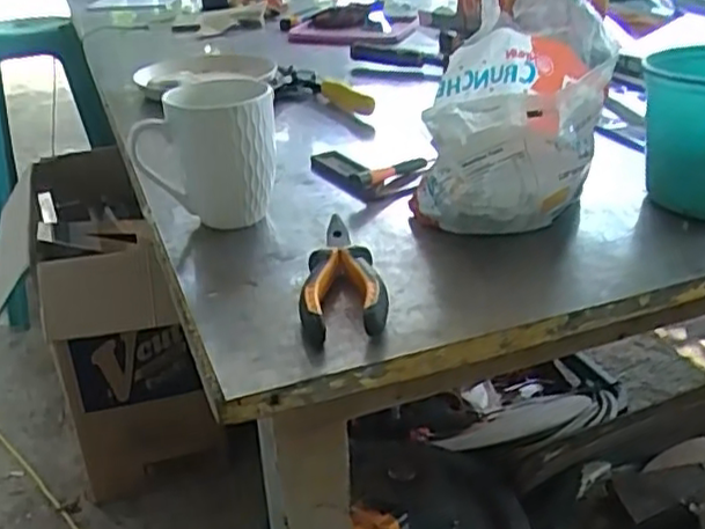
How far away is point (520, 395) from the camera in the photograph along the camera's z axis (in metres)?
1.417

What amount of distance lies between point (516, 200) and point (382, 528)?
0.425 metres

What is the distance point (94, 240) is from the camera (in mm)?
1232

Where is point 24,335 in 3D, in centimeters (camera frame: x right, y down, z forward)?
(-77.9, 16.8, 181.1)

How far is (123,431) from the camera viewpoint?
1.344 m

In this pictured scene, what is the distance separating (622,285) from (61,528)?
114.5 centimetres

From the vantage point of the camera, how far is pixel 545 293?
497 millimetres

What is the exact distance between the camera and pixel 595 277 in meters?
0.521

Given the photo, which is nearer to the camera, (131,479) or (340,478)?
(340,478)

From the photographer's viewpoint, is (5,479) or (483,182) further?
(5,479)

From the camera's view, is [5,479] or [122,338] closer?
[122,338]

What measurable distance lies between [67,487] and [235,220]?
3.305ft

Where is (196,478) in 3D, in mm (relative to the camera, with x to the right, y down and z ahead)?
(-291, 399, 1425)

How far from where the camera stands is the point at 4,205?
1565 millimetres

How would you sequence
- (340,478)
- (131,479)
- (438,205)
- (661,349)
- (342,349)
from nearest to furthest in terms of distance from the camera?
(342,349)
(340,478)
(438,205)
(131,479)
(661,349)

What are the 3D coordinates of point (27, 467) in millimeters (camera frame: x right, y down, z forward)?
(-630, 392, 1478)

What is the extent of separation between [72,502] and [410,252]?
1.082 m

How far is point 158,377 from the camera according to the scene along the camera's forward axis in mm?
1273

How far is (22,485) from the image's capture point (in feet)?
4.703

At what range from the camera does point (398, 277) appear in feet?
1.716

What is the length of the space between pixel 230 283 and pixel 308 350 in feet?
0.353

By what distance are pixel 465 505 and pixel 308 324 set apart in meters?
0.519

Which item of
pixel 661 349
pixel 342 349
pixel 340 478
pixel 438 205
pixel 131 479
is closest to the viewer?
pixel 342 349
